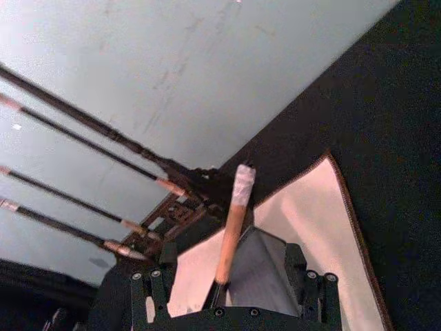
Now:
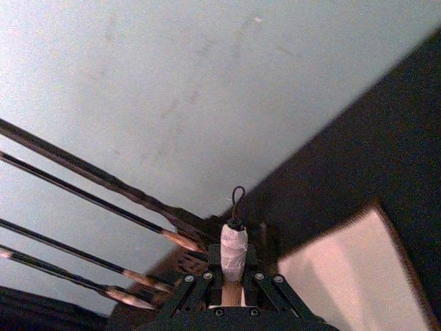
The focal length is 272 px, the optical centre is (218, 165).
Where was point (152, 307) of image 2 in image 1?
[145, 257]
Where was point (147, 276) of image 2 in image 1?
[141, 225]
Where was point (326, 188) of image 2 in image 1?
[294, 147]
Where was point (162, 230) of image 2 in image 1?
[156, 177]
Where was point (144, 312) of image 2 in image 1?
[137, 264]
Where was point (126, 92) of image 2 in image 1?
[121, 62]
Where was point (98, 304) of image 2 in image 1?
[89, 273]
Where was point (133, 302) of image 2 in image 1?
[128, 252]
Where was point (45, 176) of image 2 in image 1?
[57, 127]
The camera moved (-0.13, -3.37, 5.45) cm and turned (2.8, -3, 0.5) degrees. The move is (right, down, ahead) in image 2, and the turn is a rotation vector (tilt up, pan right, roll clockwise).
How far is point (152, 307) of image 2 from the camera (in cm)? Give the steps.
In image 1: (145, 257)
Lens distortion: small
With the camera's turn undone = (145, 257) rotated by (-2.8, 3, -0.5) degrees = (160, 271)
Parallax in y = 271 - 307 = -36 px
Pixels from centre = 271 - 165 = 106 px
Depth = (focal length × move down - pixels from centre × move ahead) / parallax = (272 × (-3.37) - 106 × 5.45) / (-36) = (-916.64 - 577.7) / (-36) = -1494.34 / (-36) = 41.5 cm
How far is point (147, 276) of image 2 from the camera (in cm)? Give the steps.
In image 1: (141, 225)
Lens distortion: small
With the camera's turn undone = (141, 225) rotated by (-2.8, 3, -0.5) degrees = (156, 239)
Parallax in y = 239 - 276 = -37 px
Pixels from centre = 239 - 165 = 74 px
Depth = (focal length × move down - pixels from centre × move ahead) / parallax = (272 × (-3.37) - 74 × 5.45) / (-37) = (-916.64 - 403.3) / (-37) = -1319.94 / (-37) = 35.7 cm
